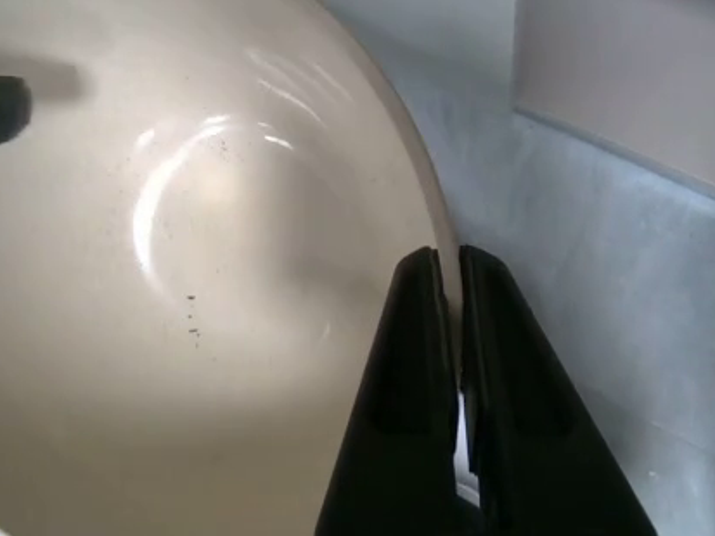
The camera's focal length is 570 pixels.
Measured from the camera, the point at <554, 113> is 55.6 centimeters away.
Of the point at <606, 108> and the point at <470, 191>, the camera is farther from the point at <470, 191>.
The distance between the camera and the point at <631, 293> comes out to 61.9 centimeters.
